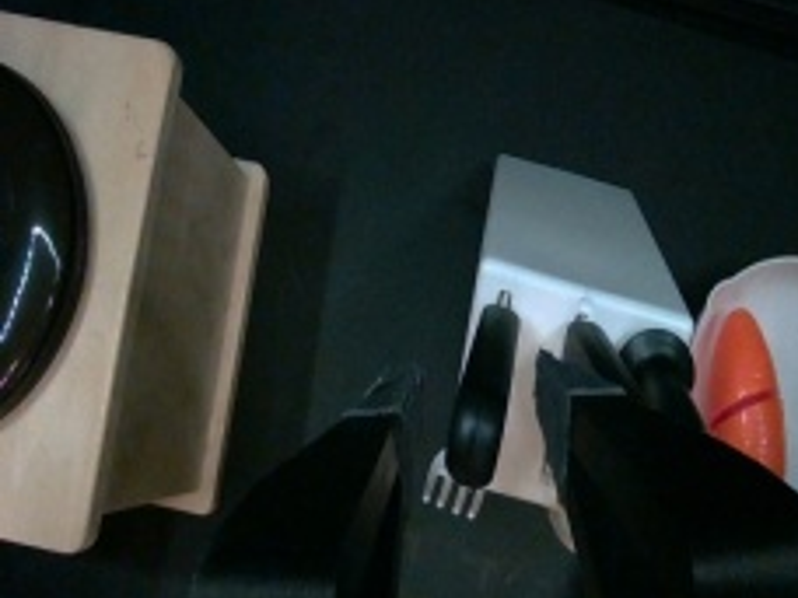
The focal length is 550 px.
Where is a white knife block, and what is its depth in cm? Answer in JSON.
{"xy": [561, 312], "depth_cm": 17.1}
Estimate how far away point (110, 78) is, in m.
0.206
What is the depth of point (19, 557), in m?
0.291
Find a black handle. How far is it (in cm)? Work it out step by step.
Position in the image: (477, 403)
Opposite edges: (460, 386), (508, 396)
Span in the image = sqrt((508 - 460)^2 + (396 - 386)^2) = 49 px
Real span ≈ 1.1 cm
Depth = focal length * real span / span in the image = 550 * 1.1 / 49 = 12.3 cm
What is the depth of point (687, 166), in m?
0.303
